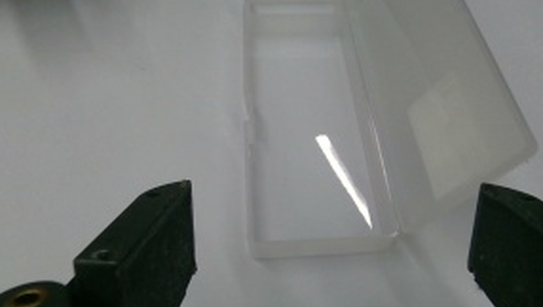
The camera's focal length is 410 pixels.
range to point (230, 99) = 26.8 cm
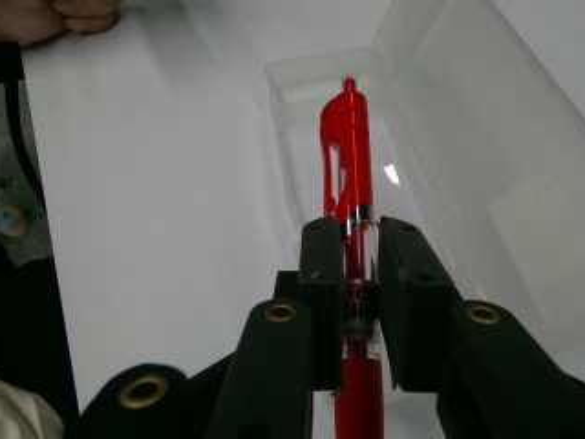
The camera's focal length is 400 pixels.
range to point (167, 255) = 21.8 cm
